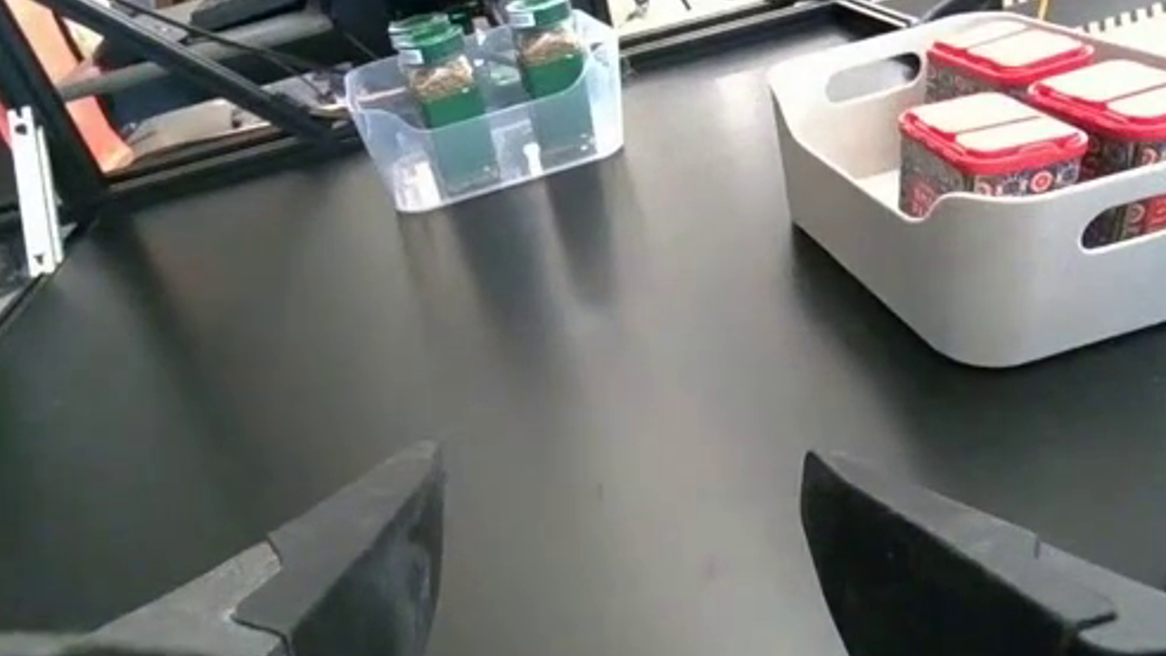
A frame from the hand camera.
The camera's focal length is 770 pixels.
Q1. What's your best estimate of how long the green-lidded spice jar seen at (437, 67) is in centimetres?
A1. about 11.3 cm

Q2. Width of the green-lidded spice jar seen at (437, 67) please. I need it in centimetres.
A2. about 4.3 cm

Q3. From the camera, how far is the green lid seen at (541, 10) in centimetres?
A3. about 52.2 cm

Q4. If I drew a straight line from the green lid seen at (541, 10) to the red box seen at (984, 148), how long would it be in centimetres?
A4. about 32.8 cm

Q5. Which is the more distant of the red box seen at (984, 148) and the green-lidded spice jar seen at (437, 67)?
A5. the green-lidded spice jar

